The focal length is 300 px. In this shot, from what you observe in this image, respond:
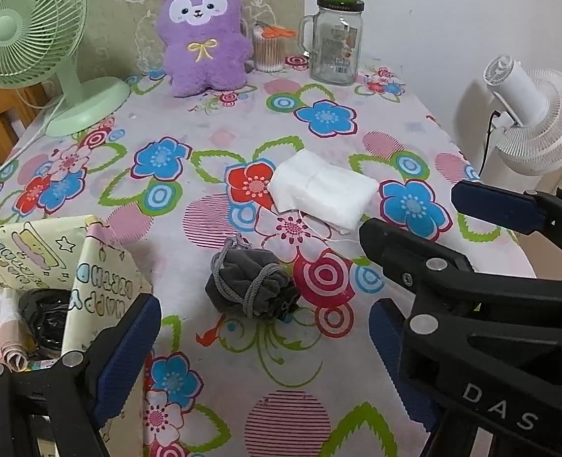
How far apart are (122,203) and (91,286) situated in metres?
0.177

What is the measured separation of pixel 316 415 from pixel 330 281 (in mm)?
105

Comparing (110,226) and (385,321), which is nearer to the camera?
(385,321)

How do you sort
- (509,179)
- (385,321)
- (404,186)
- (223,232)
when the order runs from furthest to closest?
(509,179)
(404,186)
(223,232)
(385,321)

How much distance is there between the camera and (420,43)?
0.521m

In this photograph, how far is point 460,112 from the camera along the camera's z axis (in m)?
0.680

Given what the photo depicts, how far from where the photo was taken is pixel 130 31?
42.4 cm

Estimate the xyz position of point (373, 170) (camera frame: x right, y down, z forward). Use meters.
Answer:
(0.103, -0.064, 0.322)

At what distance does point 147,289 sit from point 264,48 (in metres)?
0.416

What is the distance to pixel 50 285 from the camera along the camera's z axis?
19.1cm

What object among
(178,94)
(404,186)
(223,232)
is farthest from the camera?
(178,94)

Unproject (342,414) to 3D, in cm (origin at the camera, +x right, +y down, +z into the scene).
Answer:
(4.4, 12.9, 17.8)

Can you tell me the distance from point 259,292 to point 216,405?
0.087 metres

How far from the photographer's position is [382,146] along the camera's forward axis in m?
0.349

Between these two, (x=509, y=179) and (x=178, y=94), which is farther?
(x=509, y=179)

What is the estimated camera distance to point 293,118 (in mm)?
380

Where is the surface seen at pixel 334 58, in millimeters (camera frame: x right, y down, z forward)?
(85, -256, 403)

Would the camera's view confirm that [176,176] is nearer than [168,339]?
No

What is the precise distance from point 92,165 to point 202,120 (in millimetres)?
159

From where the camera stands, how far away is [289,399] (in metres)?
0.186

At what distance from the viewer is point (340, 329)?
8.53 inches

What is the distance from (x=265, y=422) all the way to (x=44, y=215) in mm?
323

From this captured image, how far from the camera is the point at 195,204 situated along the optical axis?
11.31 inches
